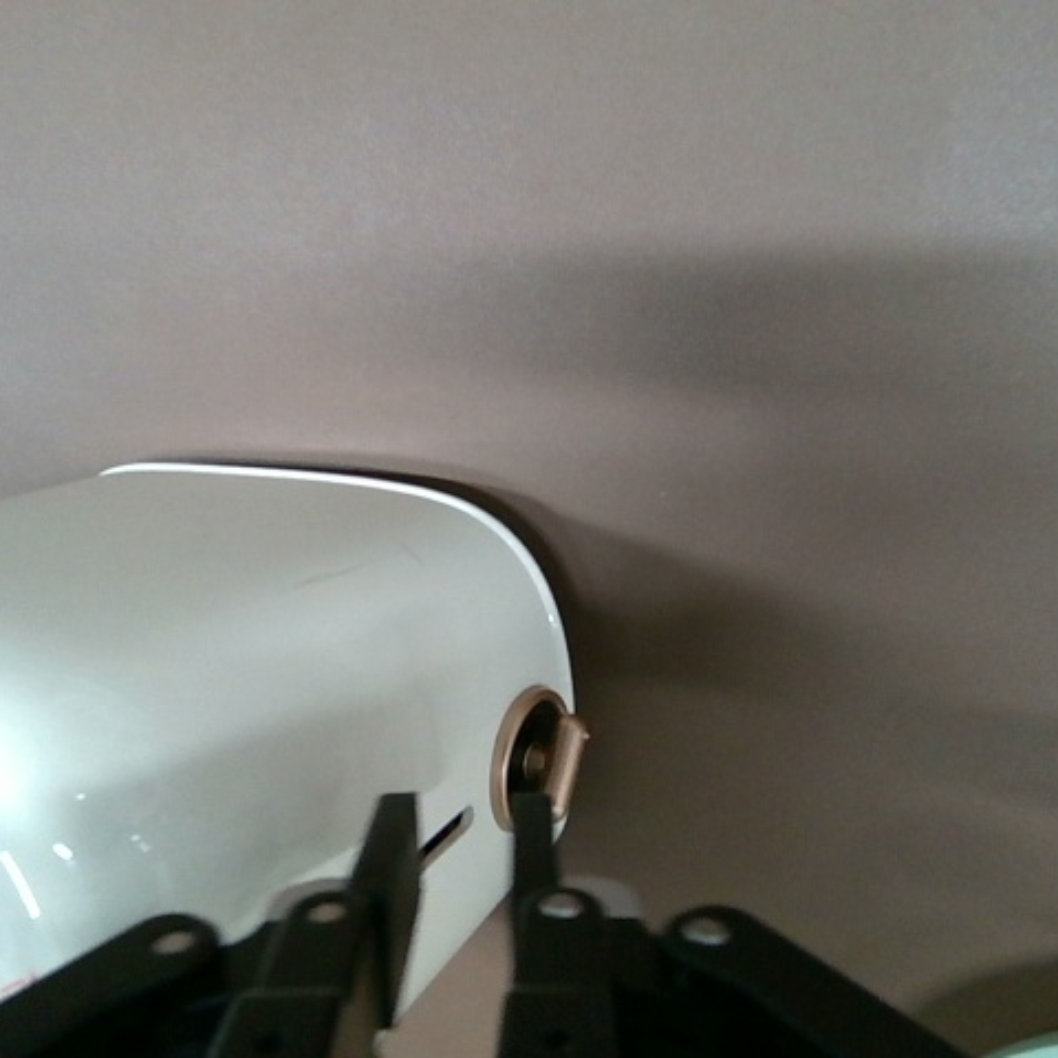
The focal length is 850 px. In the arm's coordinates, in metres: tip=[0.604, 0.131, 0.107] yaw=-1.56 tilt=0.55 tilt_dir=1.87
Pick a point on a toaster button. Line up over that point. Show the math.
Toaster button: at (554, 763)
Going straight down, the gripper lands at: (683, 620)
Offset right in the picture ≈ -0.020 m
Offset up in the picture ≈ -0.031 m
Picture right, in the arm's axes = (cos(yaw), sin(yaw)) = (cos(-1.56), sin(-1.56)) = (0.011, -1.000)
Picture up, in the arm's axes = (-sin(yaw), cos(yaw)) = (1.000, 0.011)
Move = offset right × picture right + offset up × picture up = -0.020 × (0.011, -1.000) + (-0.031) × (1.000, 0.011) = (-0.031, 0.020) m
New position = tip + move = (0.604, 0.131) + (-0.031, 0.020) = (0.573, 0.151) m
Length of the move = √((-0.031)² + 0.020²) = 0.037 m
Lined up already (within 0.02 m)? 0.037 ≥ 0.02, so no
